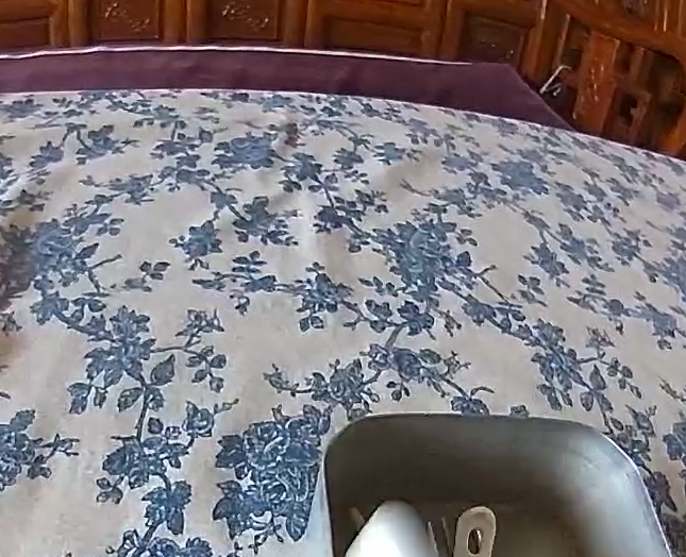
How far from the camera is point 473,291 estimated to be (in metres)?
0.39

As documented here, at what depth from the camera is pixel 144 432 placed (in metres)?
0.27

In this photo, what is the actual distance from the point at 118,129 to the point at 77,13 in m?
0.79

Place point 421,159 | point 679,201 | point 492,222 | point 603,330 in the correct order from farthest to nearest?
point 679,201 > point 421,159 > point 492,222 > point 603,330

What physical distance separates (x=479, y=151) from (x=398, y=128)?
7.6 centimetres

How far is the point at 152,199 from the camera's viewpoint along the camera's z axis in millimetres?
428

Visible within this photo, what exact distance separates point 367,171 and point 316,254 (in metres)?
0.13

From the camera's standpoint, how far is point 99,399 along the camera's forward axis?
0.909ft

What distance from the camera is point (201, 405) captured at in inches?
11.16

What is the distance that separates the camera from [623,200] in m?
0.57

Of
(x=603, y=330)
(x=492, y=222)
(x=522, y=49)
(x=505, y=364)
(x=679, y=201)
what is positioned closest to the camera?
(x=505, y=364)

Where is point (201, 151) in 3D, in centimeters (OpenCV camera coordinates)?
(-10.6, -10.2, 49.9)

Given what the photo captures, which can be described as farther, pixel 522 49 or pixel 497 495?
pixel 522 49

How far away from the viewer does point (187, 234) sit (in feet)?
1.30

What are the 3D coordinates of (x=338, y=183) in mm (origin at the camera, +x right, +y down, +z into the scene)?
(-2, -71, 482)

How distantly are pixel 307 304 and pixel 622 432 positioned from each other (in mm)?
181

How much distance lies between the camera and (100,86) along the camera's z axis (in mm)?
939

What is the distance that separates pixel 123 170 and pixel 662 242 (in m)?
0.43

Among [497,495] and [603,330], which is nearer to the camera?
[497,495]

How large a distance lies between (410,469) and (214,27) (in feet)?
3.68

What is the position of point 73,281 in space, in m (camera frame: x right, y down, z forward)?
(-0.148, -0.003, 0.345)

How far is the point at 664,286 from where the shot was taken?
0.46 meters
